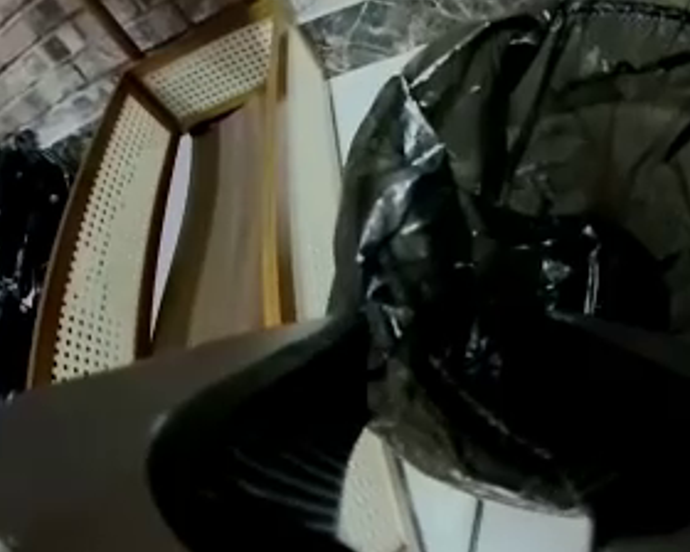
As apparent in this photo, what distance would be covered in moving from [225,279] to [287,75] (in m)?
0.259

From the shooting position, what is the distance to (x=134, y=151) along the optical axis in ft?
1.705

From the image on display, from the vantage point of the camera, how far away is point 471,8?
461 millimetres

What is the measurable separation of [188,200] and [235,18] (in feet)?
0.946

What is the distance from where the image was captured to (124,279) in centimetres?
47.9

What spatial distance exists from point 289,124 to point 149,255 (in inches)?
11.87

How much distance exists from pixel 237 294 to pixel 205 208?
0.568 feet

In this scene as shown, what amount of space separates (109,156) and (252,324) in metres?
0.301

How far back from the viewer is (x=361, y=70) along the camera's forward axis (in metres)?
0.566

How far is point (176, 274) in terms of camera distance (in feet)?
1.742

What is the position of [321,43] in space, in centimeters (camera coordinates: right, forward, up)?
(-5.3, 51.9, 36.1)

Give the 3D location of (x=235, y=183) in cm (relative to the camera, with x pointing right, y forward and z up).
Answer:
(-16.4, 54.5, 12.8)

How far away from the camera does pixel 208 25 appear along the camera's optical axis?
18.42 inches

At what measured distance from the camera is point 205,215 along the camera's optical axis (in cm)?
55.2

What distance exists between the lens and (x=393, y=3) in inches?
17.94

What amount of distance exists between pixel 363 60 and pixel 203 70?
0.263m

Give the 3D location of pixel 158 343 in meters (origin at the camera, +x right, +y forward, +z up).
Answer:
(-0.232, 0.487, -0.093)

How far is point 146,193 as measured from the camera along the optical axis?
0.537 meters
